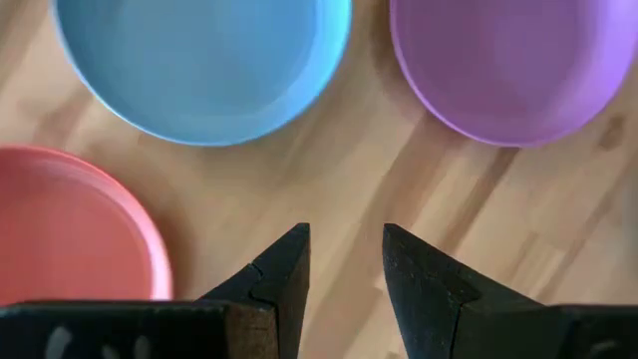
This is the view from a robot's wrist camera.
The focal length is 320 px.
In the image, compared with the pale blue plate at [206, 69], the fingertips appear lower.
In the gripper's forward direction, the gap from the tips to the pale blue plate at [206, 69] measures 162 mm.
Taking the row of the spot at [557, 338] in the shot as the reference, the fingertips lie above it.
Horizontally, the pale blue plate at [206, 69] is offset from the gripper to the left.
